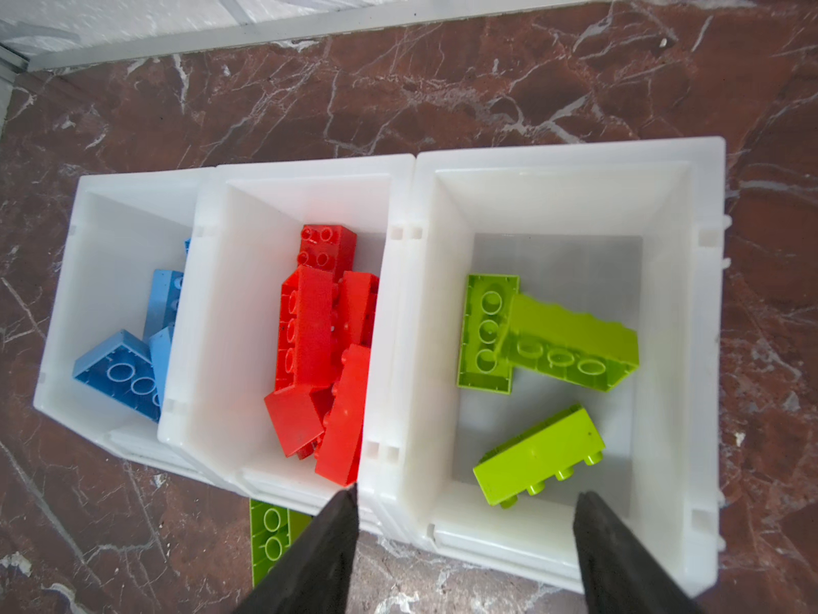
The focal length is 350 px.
The green brick located at (x=578, y=348) is the target; the vertical direction the red lego located at (x=339, y=451) needs to travel in the image is up.
compared to the green brick located at (x=578, y=348), the red lego located at (x=339, y=451) is more to the left in this shot.
direction to move the red lego located at (x=339, y=451) to reach the green lego located at (x=541, y=455), left or right: right
Toward the green brick located at (x=578, y=348), the green lego located at (x=541, y=455) must move in the image in this vertical direction: up.
